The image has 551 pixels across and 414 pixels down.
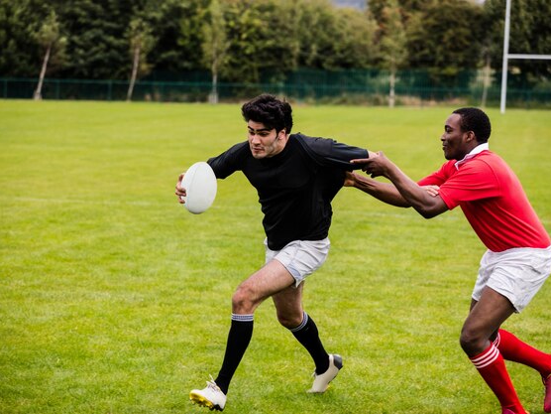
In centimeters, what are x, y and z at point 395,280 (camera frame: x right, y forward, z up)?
(157, 1036, -96)

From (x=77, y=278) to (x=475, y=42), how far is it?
189ft

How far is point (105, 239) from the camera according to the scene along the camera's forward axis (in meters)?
12.3

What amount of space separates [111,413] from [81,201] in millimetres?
10365

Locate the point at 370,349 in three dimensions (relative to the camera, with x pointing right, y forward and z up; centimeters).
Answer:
(91, 763, -137)

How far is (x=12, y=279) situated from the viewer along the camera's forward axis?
9789mm

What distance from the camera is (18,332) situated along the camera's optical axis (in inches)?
306

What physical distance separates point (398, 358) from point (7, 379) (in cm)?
347

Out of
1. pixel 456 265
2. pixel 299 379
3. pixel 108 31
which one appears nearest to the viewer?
pixel 299 379

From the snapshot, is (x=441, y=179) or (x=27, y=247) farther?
(x=27, y=247)

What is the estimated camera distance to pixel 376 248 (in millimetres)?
12262

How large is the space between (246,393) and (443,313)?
3288 millimetres

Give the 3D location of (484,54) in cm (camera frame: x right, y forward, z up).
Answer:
(1626, 6174, 1189)

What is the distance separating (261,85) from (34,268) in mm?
59806

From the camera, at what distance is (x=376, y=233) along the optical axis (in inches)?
531

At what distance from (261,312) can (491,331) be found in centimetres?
364

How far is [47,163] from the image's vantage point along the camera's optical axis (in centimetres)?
2164

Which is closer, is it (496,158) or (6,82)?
(496,158)

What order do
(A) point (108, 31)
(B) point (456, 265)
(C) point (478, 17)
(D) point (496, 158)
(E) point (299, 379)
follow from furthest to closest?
(A) point (108, 31), (C) point (478, 17), (B) point (456, 265), (E) point (299, 379), (D) point (496, 158)

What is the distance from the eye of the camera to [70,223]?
1346 centimetres

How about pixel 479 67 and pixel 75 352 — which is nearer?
pixel 75 352

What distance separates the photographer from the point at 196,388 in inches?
255

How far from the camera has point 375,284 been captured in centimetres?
1013
